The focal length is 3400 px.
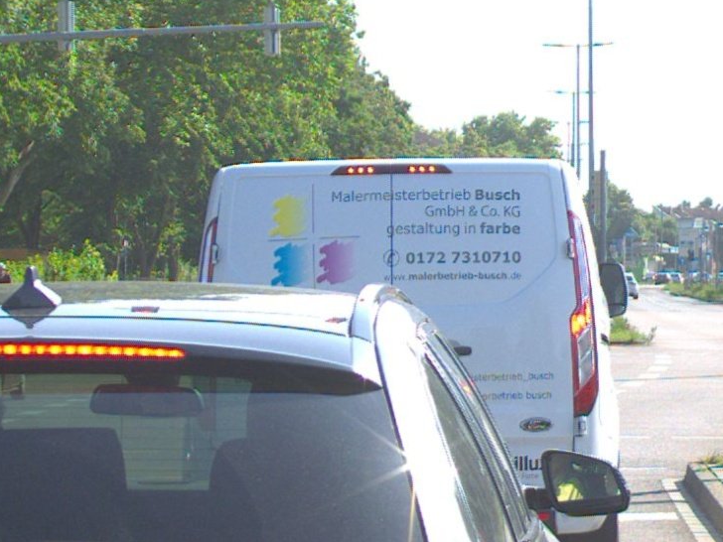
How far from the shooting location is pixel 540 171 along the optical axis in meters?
14.8

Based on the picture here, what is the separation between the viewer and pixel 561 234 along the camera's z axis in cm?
1475

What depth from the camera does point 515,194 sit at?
48.5ft

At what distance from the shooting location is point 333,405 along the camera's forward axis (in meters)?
4.92

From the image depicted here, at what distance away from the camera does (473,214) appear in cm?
1475
